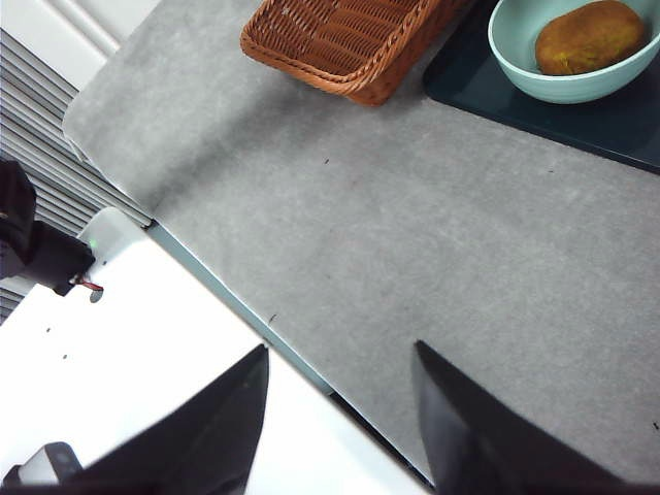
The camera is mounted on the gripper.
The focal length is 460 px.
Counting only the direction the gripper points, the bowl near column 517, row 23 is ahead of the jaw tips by 29.6 cm.
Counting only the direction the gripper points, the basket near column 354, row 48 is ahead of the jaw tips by 41.7 cm.
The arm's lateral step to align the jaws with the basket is 1.6 cm right.
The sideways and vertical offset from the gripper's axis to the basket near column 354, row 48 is 1.6 cm right and 8.8 cm up.
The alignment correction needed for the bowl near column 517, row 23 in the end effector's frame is 13.8 cm right and 10.2 cm up.
